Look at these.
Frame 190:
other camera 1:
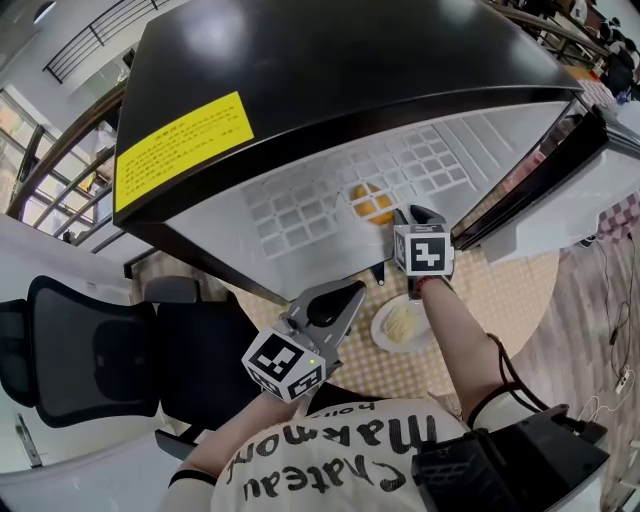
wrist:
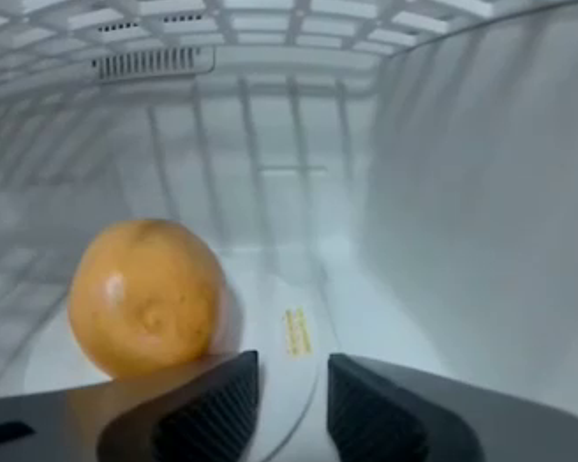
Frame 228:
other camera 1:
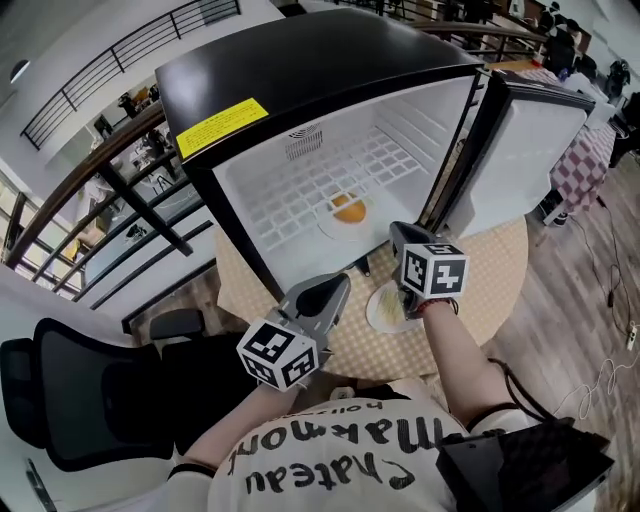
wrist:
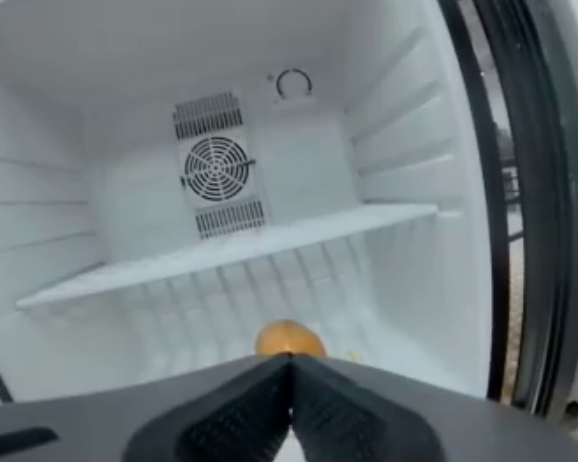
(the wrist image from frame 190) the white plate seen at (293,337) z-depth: 0.15 m
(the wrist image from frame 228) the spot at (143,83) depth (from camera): 0.28 m
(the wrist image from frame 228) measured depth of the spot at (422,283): 0.24 m
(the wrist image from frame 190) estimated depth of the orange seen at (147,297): 0.09 m
